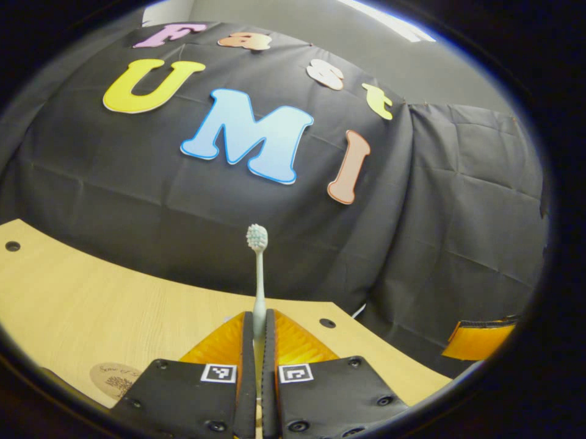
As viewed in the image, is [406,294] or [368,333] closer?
[368,333]

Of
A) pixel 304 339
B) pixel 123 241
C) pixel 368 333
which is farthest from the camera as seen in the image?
pixel 368 333

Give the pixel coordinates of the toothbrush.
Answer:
(258,267)

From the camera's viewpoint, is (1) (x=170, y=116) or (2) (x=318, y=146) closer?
(1) (x=170, y=116)

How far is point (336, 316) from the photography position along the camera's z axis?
62.7cm

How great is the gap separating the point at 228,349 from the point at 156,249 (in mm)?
609

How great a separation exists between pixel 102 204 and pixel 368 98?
1.384 metres

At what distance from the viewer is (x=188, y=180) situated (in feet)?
1.805

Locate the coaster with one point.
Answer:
(115, 380)

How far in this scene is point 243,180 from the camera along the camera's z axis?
63.0 cm

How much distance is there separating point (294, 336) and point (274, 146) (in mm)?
688

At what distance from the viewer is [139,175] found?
469 mm

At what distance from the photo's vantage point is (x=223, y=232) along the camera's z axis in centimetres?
61.9

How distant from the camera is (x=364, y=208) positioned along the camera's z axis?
2.871ft

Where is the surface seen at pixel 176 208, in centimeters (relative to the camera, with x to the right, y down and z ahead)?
(-36.7, -4.3, 54.1)

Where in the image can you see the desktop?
[99,305]

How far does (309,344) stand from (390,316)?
3.098 ft

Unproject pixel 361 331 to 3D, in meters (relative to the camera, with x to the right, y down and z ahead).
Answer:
(0.257, 0.431, 0.547)

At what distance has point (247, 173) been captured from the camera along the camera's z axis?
0.633 meters

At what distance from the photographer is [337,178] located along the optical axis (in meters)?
0.791
